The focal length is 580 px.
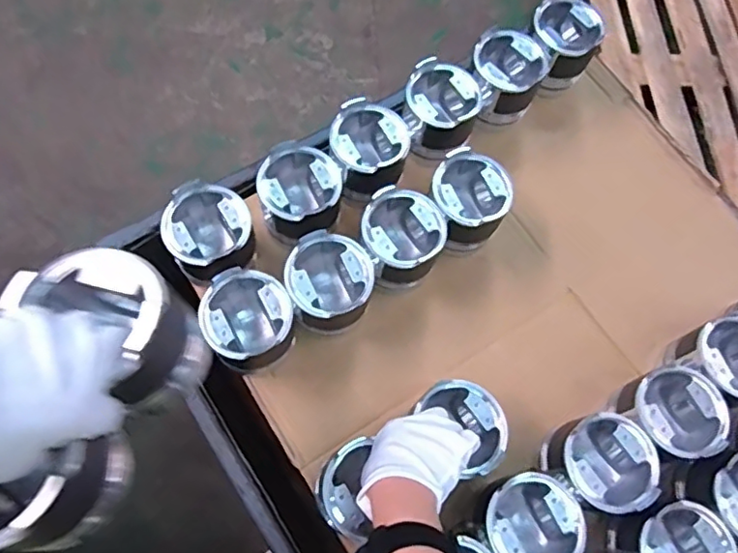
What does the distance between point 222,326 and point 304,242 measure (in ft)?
0.417

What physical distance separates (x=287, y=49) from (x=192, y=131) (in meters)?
0.363

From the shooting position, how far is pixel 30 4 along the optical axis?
5.520ft

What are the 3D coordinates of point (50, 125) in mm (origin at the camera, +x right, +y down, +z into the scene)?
(-873, -415, 1597)

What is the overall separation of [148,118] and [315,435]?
1.236m

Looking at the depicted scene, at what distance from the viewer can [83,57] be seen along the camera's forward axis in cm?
165.6

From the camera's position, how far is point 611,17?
1.657m

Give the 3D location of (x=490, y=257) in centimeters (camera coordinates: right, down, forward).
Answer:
(16.3, -2.5, 77.6)

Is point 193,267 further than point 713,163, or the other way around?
point 713,163

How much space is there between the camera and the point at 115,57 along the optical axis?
5.438ft

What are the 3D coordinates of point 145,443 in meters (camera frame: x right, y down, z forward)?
(-0.488, 0.364, 1.271)

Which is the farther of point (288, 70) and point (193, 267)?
point (288, 70)

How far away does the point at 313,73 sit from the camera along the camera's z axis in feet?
5.501

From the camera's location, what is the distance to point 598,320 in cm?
75.3

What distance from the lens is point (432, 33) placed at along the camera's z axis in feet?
5.445

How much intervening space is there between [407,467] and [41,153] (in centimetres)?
150.9

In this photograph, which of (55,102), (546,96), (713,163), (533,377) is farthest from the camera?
(55,102)

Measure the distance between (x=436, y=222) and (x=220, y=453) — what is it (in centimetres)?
36.3

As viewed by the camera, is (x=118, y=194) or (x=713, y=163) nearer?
(x=713, y=163)

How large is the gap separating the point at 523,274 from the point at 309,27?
4.119ft

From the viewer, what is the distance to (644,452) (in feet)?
1.950

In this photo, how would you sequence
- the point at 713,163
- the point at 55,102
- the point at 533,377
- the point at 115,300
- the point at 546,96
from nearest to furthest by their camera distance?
1. the point at 115,300
2. the point at 533,377
3. the point at 546,96
4. the point at 713,163
5. the point at 55,102

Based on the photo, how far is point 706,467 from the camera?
612mm
